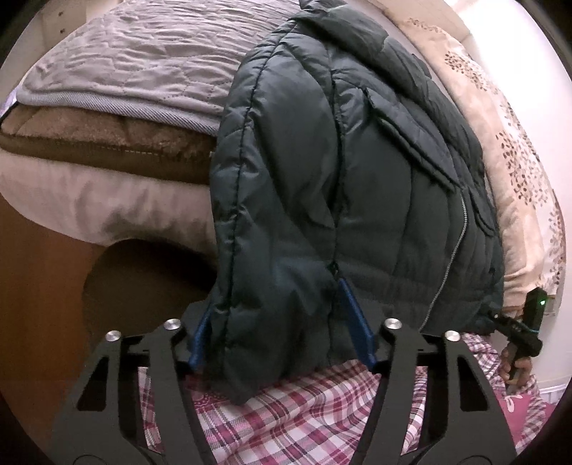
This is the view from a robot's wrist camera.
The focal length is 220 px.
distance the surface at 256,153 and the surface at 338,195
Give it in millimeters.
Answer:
61
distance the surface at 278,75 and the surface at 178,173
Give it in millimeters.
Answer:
86
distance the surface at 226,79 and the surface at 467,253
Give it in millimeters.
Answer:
308
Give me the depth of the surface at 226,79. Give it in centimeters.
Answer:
13.8
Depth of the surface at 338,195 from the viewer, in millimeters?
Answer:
130
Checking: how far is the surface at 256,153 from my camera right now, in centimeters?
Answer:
9.3
